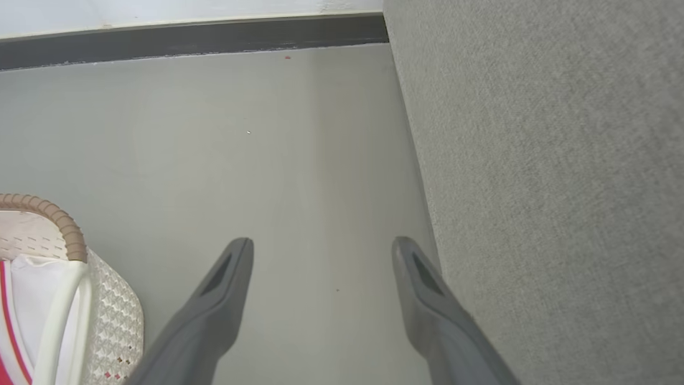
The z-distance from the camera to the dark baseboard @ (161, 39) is 0.522 m.
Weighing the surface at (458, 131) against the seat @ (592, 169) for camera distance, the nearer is the seat @ (592, 169).
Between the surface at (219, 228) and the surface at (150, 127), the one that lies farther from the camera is the surface at (150, 127).
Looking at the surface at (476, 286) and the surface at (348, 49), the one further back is the surface at (348, 49).
